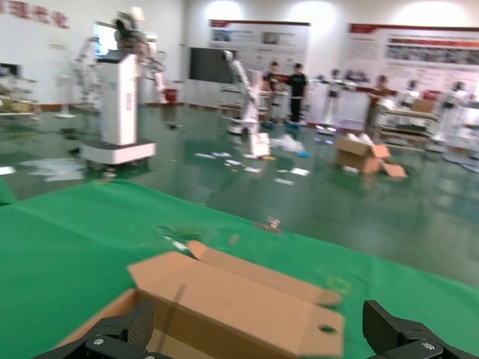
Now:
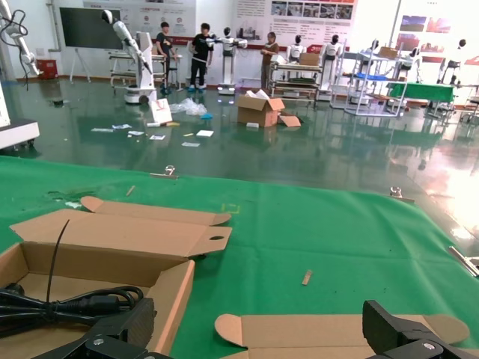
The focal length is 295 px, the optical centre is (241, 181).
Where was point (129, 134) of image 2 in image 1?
[227, 163]
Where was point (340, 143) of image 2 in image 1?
[450, 202]
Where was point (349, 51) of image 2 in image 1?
[474, 99]
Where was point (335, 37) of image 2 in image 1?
[459, 83]
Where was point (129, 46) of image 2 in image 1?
[239, 82]
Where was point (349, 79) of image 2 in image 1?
[471, 131]
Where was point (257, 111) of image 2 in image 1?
[358, 155]
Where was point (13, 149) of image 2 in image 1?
[131, 164]
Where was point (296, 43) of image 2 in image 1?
[410, 88]
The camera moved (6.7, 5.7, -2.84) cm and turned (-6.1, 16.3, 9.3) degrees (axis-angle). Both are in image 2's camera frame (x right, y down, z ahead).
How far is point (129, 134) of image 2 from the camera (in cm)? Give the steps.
Match in image 1: (227, 163)
Lens distortion: small
Without the rotation = (227, 163) rotated by (6.1, -16.3, -9.3) degrees = (133, 139)
Parallax in y = 139 - 134 = 5 px, too small to triangulate
Depth: about 349.0 cm
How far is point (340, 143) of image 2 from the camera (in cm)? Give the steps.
Match in image 1: (450, 202)
Lens distortion: small
Without the rotation = (450, 202) rotated by (6.1, -16.3, -9.3) degrees = (342, 147)
Parallax in y = 147 - 143 = 4 px, too small to triangulate
Depth: about 366.8 cm
